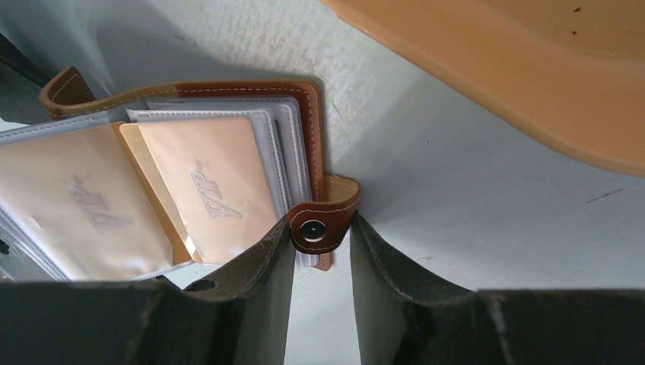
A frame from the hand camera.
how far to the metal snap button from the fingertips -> 14mm.
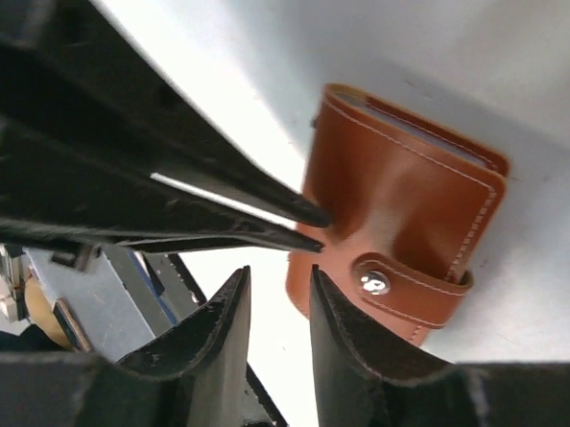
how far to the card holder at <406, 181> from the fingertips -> 55mm.
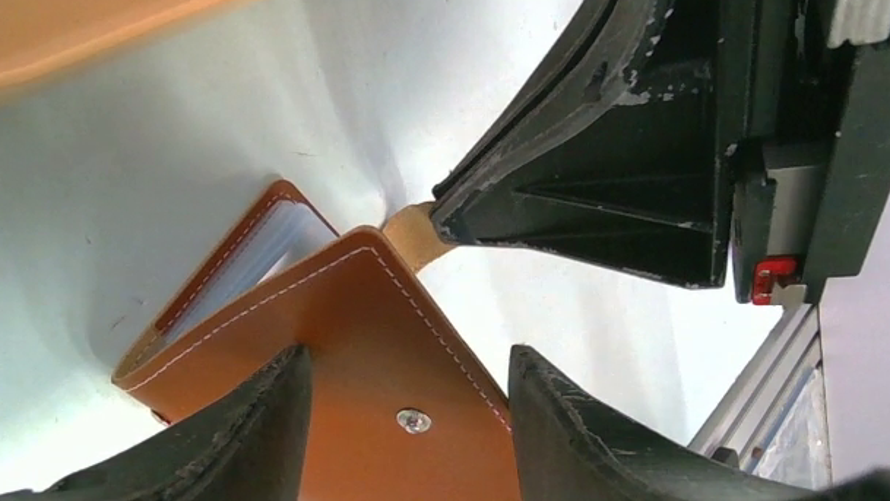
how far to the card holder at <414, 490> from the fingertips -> 47mm.
